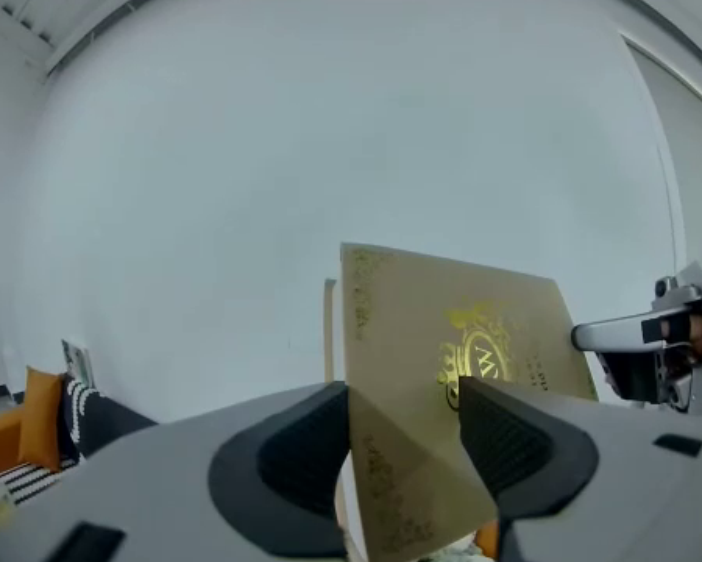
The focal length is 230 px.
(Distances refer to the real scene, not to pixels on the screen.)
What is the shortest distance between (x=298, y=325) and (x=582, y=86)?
1.025 metres

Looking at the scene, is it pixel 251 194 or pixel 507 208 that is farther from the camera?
pixel 251 194

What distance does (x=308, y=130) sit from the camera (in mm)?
485

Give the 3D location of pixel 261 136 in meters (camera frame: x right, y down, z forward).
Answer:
(-0.228, -0.336, 0.506)

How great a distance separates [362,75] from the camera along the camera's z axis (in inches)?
18.12

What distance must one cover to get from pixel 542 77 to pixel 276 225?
0.807 meters

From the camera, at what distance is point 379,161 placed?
1.501 ft

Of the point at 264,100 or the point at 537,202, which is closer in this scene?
the point at 537,202

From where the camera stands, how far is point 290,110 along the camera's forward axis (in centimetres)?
49.3

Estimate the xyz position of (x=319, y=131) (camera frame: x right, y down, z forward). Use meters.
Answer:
(-0.084, -0.333, 0.480)

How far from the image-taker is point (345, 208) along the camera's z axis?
1.547 feet

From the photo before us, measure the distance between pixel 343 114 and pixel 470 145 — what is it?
0.298 metres

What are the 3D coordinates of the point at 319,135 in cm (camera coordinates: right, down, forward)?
(-8.3, -32.4, 48.0)

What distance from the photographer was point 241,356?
522 mm

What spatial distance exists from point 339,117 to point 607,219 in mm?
715

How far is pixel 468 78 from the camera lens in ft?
1.354

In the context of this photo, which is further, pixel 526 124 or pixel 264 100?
pixel 264 100

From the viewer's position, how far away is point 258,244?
50.7 centimetres

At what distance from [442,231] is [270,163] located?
411 mm

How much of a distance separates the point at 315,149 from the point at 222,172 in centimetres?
24.1

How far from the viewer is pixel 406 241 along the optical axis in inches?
17.76
